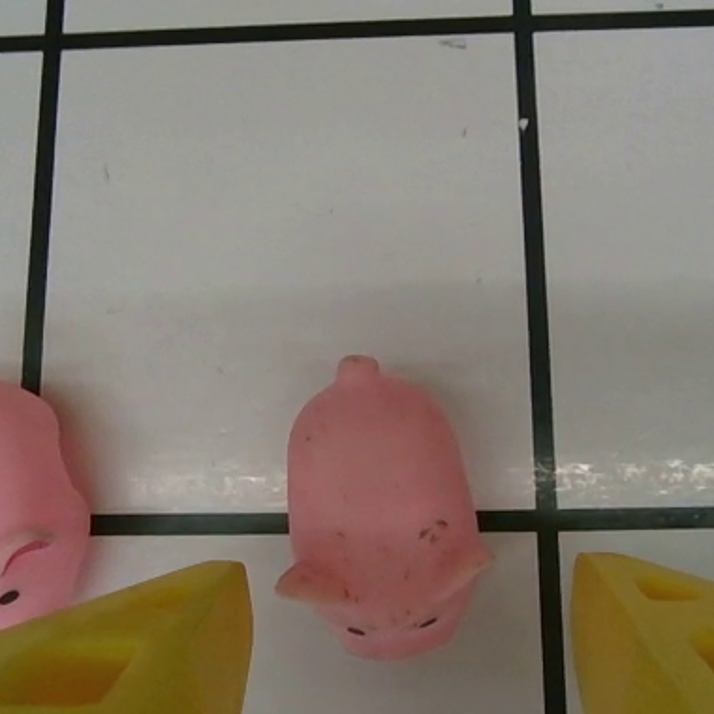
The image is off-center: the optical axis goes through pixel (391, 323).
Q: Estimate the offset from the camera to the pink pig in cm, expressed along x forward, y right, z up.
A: (11.5, -0.2, -2.8)
